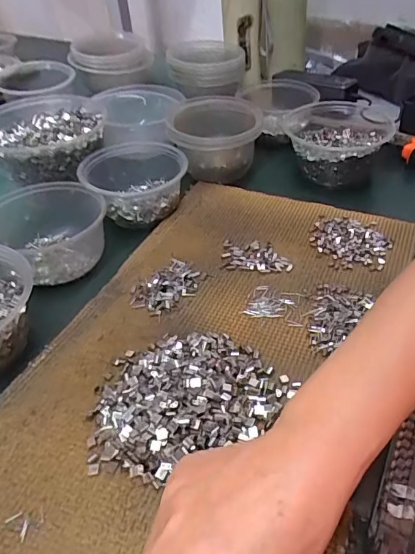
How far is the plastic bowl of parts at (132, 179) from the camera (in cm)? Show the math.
Edge pixels: (76, 172), (186, 172)
True span ≈ 12.5 cm
Span in pixels = 186 − 76 = 110 px
Focal length ≈ 450 px
Distance = focal length × true span / span in pixels = 450 × 12.5 / 110 = 51.1 cm
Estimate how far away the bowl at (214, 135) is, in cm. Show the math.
Edge pixels: (166, 124), (262, 124)
True span ≈ 12.3 cm
Span in pixels = 262 − 166 = 96 px
Distance = focal length × true span / span in pixels = 450 × 12.3 / 96 = 57.7 cm
